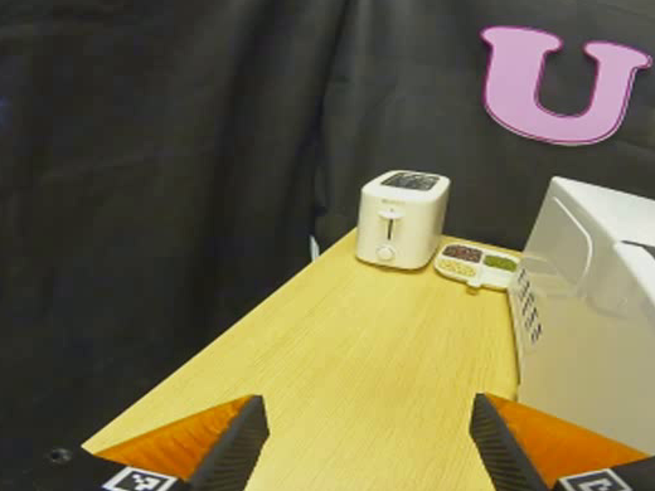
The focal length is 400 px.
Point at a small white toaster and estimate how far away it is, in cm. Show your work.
Location: (402, 217)
Opposite edges: (358, 214), (442, 225)
Span in pixels = √((442 - 358)² + (225 - 214)²) = 85 px
Physical span ≈ 13.4 cm
Depth = focal length × physical span / span in pixels = 400 × 13.4 / 85 = 63.1 cm
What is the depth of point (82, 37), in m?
0.309
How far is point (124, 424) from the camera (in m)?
0.263
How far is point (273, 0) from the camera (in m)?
0.536
